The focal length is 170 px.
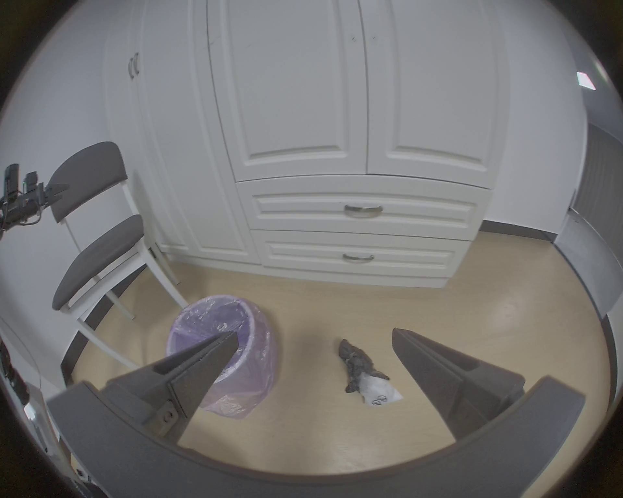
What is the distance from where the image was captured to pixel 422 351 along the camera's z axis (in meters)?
0.061

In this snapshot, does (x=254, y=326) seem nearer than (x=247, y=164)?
Yes

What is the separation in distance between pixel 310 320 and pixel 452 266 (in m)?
0.571

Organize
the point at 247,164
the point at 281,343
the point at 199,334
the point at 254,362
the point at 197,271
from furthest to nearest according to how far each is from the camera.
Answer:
the point at 197,271
the point at 281,343
the point at 247,164
the point at 199,334
the point at 254,362

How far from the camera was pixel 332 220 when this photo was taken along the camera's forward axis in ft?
1.686

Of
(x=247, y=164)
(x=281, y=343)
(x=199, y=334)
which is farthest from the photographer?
(x=281, y=343)

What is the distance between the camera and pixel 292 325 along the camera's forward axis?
0.576 m

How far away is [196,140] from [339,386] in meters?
0.870

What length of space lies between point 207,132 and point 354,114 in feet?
1.398

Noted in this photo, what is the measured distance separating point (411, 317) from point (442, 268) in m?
0.218

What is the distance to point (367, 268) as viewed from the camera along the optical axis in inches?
24.04

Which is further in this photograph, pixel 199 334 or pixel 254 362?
pixel 199 334

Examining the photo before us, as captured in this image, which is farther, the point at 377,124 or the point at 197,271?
the point at 197,271

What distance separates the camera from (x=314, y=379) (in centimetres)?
42.2

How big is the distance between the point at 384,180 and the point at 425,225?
0.645ft

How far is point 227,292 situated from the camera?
2.340 feet

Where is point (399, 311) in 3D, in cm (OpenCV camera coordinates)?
(33.1, 23.4, 56.8)

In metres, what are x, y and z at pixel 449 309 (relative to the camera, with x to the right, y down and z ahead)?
(0.548, 0.238, 0.531)

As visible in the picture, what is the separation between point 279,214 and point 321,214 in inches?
5.49

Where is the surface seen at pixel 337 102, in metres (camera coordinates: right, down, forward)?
(0.060, -0.341, 0.310)

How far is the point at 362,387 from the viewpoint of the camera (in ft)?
1.145

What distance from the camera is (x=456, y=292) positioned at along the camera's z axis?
582mm

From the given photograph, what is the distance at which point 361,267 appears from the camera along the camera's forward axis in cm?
61.4
